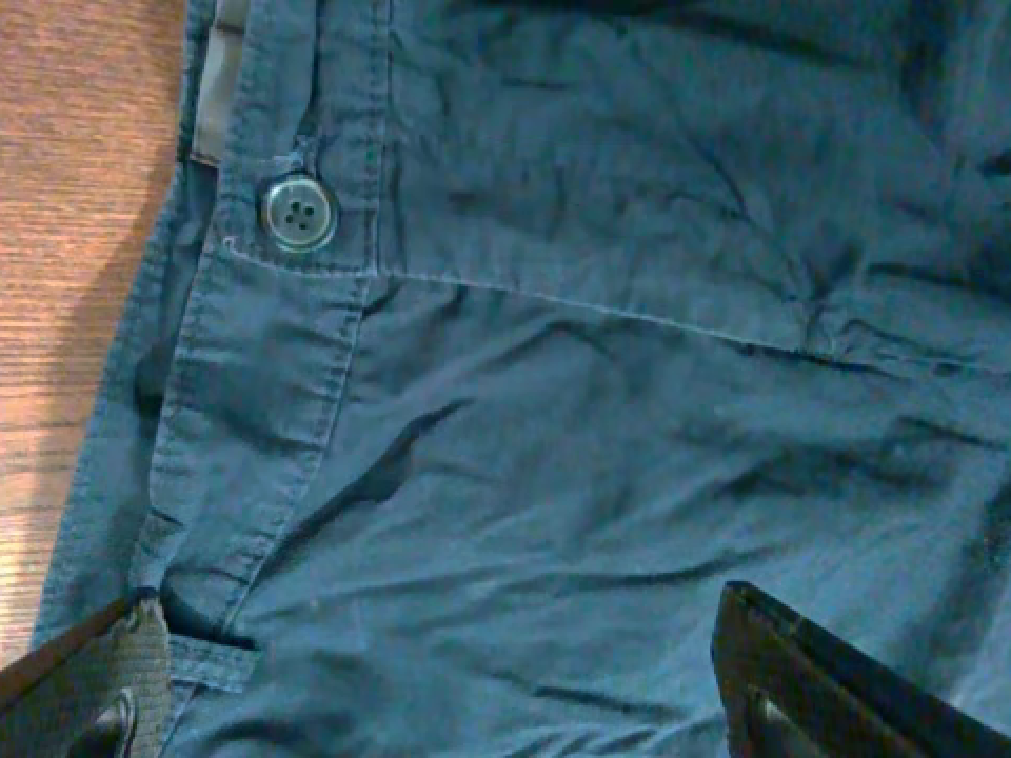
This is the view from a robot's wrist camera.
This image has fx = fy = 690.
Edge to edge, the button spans 0.018 meters.
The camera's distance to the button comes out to 0.173 meters.
